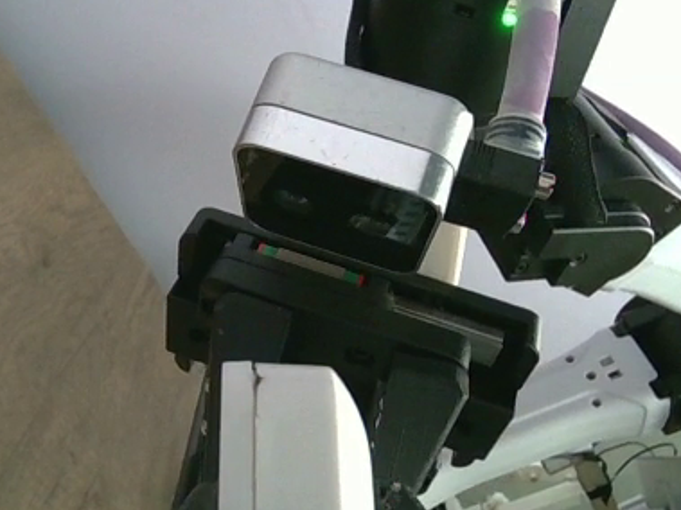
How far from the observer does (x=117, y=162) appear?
0.701 meters

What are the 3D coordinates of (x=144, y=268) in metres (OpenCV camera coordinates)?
(-0.193, 0.013, 0.683)

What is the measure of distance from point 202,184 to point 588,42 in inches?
21.09

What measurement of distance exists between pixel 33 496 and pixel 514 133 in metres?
0.350

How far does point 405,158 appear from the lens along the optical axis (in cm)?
13.2

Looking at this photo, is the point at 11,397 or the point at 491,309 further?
the point at 11,397

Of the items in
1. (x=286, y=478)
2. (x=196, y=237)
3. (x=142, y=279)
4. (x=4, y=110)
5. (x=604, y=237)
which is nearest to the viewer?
(x=286, y=478)

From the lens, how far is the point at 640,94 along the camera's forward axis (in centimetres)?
71.1

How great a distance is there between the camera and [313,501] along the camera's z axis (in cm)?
7.3

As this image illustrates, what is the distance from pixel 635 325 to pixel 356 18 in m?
0.341

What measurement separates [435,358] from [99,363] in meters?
0.401

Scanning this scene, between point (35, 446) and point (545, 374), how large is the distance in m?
0.329

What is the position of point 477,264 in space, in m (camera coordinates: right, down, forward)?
(0.142, 0.011, 0.748)

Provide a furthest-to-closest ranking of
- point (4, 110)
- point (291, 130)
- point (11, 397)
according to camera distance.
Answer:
point (4, 110) → point (11, 397) → point (291, 130)

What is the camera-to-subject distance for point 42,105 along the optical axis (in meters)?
0.674

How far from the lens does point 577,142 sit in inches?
10.83

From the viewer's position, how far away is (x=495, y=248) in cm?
27.9

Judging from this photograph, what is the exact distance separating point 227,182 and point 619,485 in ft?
2.182

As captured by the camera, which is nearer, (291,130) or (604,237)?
(291,130)

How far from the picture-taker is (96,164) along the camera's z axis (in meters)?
0.699

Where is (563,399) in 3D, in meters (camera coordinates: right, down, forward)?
(0.144, 0.094, 0.465)

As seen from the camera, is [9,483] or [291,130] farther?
[9,483]

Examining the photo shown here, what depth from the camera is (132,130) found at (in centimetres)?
69.2
